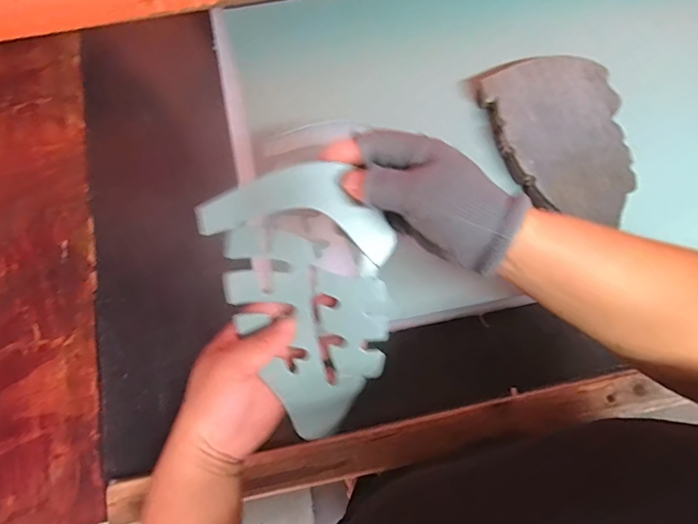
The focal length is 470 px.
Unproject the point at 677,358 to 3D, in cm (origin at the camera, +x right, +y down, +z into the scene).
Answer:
(18.6, 5.5, 28.0)

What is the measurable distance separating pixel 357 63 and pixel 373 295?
475 millimetres

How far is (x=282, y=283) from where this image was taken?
1.032 ft

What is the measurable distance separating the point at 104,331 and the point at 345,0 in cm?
50.3

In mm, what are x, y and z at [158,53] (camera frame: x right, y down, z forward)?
(-227, -246, 540)

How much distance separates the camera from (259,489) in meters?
0.38

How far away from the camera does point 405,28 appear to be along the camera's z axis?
2.169 feet

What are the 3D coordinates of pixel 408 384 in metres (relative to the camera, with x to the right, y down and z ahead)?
(0.078, 0.165, 0.637)

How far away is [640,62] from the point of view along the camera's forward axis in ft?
1.96

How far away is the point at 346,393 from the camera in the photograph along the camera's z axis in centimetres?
33.3

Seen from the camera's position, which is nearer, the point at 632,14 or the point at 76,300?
the point at 76,300

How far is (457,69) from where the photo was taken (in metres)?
0.71

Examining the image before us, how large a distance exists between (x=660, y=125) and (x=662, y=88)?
4.3cm

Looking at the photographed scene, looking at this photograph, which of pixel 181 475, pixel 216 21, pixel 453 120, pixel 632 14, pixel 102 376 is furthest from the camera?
pixel 453 120

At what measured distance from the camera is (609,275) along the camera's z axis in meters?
0.28

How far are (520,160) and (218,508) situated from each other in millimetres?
379

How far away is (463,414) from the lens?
401 millimetres

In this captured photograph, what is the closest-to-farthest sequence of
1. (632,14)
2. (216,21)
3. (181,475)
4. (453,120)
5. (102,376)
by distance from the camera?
1. (181,475)
2. (102,376)
3. (216,21)
4. (632,14)
5. (453,120)

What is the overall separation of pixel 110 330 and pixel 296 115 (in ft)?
1.37

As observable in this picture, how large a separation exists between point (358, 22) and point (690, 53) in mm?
394

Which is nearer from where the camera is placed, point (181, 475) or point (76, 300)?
point (181, 475)

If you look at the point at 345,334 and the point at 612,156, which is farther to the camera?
the point at 612,156

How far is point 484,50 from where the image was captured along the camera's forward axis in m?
0.68
